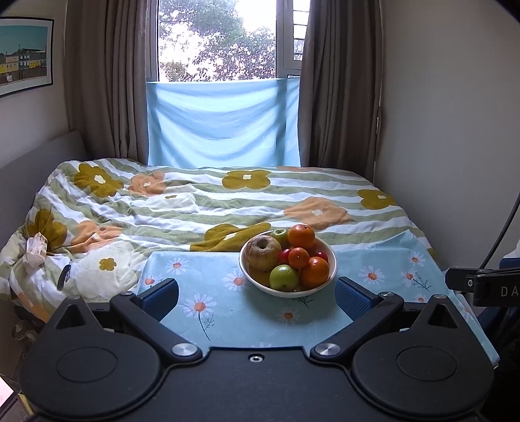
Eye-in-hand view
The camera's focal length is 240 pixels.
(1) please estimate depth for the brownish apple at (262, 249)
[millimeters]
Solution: about 467 millimetres
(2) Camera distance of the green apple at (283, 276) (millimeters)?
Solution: about 421 millimetres
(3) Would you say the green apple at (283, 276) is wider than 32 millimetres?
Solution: yes
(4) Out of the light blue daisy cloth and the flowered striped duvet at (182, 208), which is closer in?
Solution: the light blue daisy cloth
